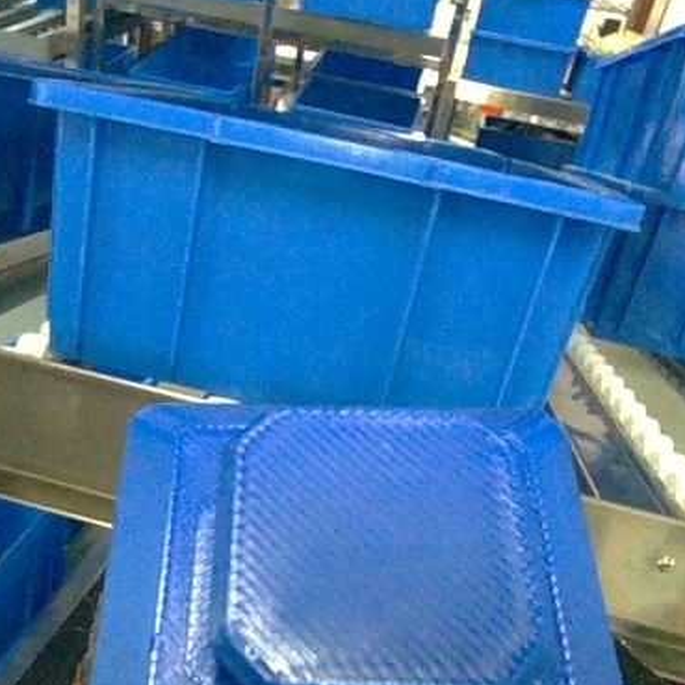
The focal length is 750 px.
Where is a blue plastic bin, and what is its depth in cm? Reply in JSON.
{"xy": [353, 645], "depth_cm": 6.0}
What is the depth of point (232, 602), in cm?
6.1
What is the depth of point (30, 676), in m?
0.07
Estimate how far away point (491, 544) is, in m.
0.07
